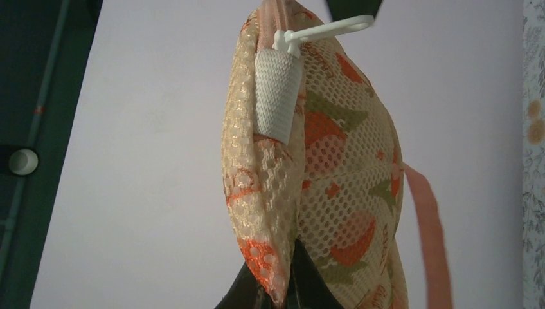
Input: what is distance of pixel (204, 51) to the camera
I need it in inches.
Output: 24.8in
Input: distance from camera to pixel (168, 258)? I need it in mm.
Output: 570mm
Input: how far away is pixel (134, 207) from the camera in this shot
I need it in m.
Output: 0.598m
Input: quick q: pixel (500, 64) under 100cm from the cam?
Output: Yes
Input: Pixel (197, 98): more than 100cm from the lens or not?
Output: No
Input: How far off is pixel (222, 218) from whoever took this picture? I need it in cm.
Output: 56.4cm
